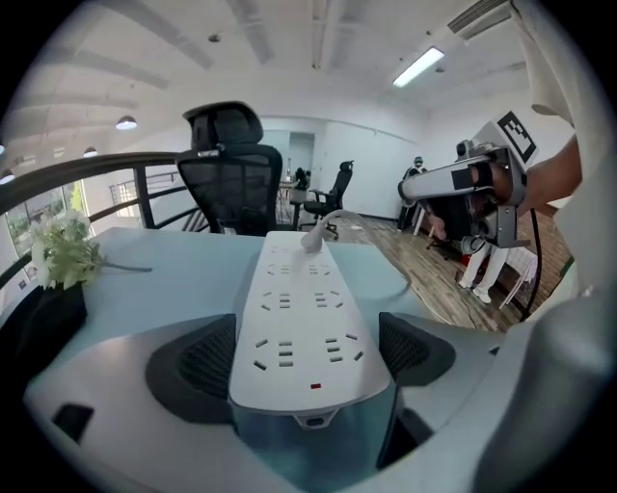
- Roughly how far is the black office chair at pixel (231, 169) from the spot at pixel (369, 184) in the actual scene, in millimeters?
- 3491 millimeters
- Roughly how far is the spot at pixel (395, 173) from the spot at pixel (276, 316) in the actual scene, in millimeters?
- 4126 millimeters
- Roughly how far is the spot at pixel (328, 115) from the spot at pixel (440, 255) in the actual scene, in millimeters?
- 3717 millimeters
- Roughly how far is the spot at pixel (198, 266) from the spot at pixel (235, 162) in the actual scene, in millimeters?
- 465 millimeters
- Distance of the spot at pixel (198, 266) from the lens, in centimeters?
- 17.8 centimeters
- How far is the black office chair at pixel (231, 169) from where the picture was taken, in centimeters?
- 49.2 centimeters
